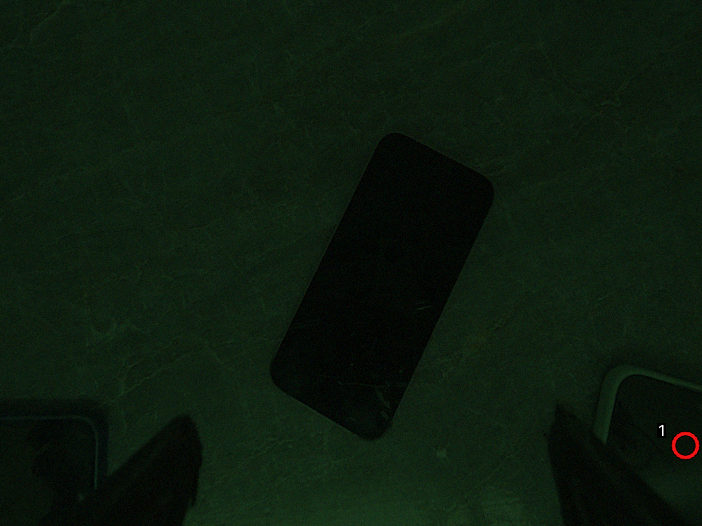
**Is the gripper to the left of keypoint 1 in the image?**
yes

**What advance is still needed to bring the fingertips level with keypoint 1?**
6.2cm

